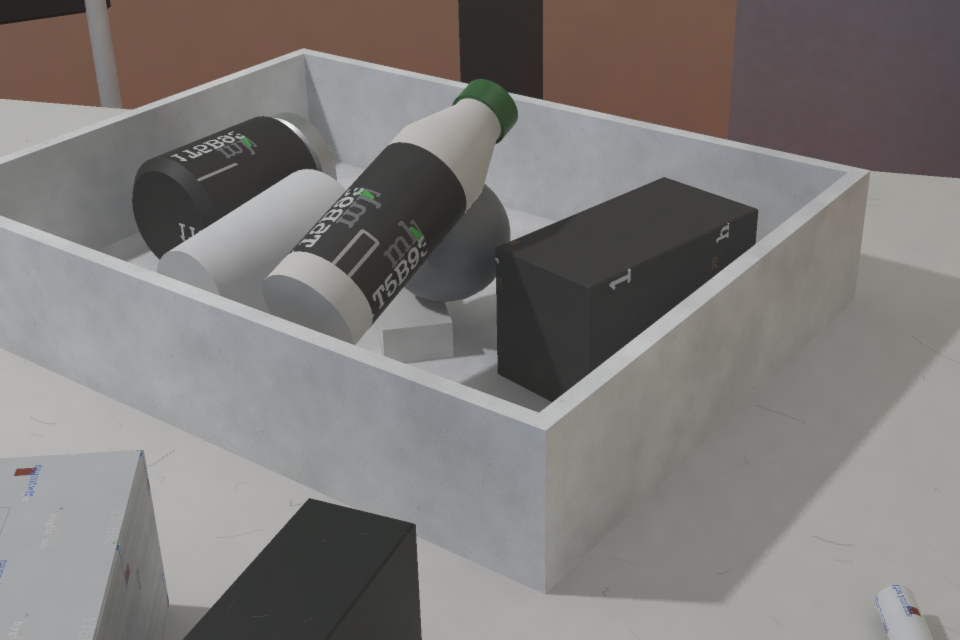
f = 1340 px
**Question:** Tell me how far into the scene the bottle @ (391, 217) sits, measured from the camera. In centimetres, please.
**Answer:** 58.3

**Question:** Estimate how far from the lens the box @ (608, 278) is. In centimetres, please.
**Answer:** 59.5

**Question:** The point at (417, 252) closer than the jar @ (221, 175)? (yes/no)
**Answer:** yes

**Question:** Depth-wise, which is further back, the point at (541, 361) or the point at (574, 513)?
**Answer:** point at (541, 361)

